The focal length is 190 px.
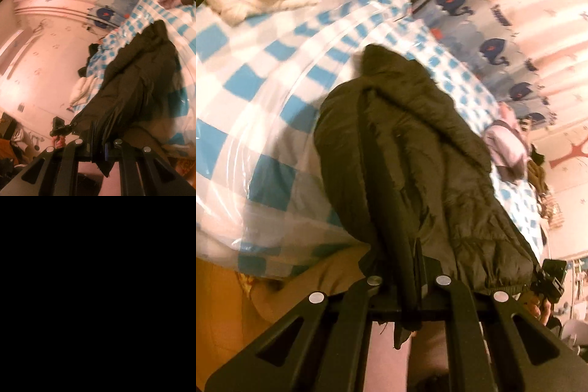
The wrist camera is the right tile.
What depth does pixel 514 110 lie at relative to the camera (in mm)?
1316

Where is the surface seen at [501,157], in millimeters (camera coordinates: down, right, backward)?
(-192, 530, -793)

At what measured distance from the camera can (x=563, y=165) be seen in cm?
129.2

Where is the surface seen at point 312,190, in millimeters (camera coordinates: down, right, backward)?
(-7, -102, -228)

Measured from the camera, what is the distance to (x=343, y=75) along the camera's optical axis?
0.309 meters

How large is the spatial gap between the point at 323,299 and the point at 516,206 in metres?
0.994

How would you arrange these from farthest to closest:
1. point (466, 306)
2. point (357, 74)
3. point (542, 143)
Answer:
point (542, 143) > point (357, 74) > point (466, 306)

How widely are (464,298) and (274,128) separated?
26.1cm

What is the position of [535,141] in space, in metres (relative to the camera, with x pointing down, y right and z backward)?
(-0.613, 1.591, -1.597)

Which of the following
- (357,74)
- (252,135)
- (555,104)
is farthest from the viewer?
(555,104)

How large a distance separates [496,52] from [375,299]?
1.465 meters

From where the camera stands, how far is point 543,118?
1.251 meters

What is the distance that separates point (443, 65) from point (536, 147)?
62.29 inches

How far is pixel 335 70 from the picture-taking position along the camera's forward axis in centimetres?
29.8

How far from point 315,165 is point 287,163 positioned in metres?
0.039

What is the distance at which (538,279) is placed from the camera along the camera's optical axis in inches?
12.74

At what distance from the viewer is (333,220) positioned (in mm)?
240

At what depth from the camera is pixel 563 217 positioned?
120.0 cm

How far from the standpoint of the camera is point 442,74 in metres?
0.713

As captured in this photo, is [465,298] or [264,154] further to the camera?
[264,154]

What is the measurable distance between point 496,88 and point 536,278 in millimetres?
1360

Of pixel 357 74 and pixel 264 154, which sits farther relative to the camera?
pixel 357 74

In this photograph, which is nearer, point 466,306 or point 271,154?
point 466,306
